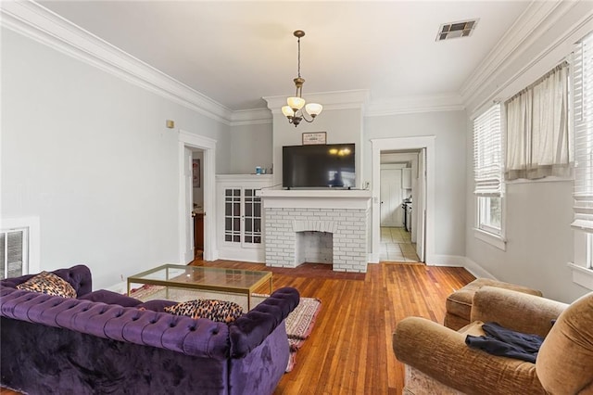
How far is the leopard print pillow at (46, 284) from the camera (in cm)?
193.0
